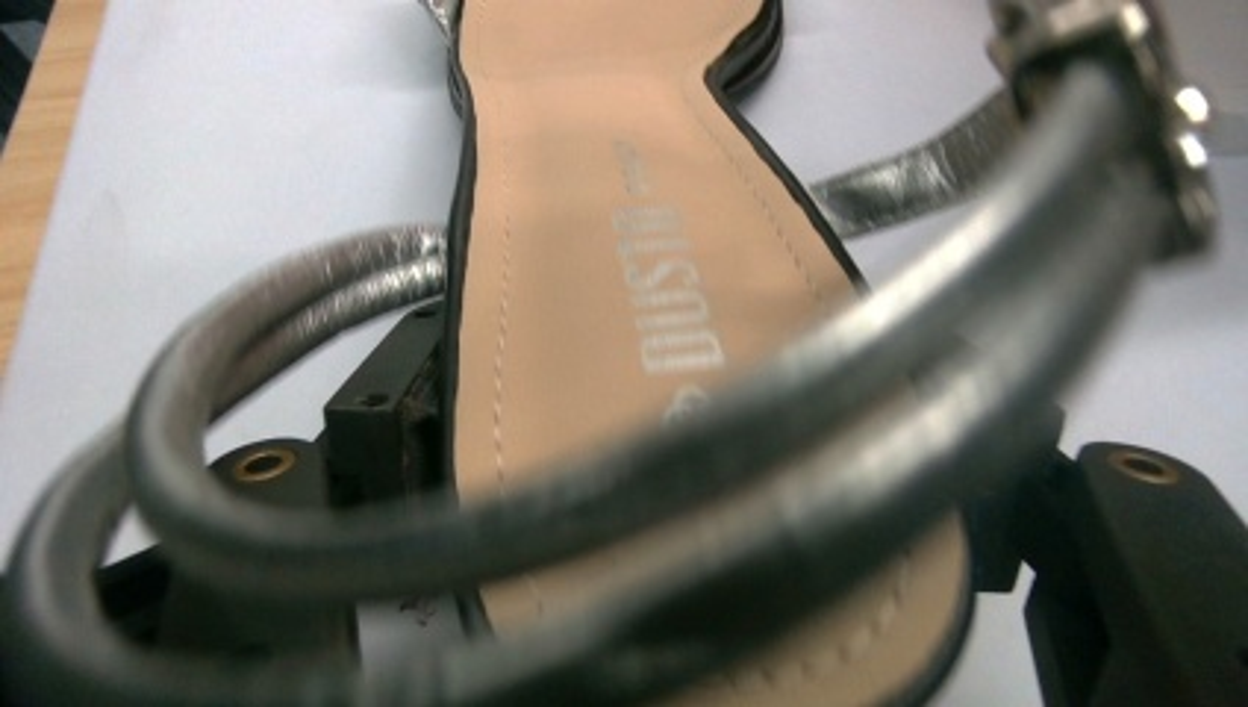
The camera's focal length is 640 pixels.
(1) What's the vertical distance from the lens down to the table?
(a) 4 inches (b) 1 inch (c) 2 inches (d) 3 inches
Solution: (a)
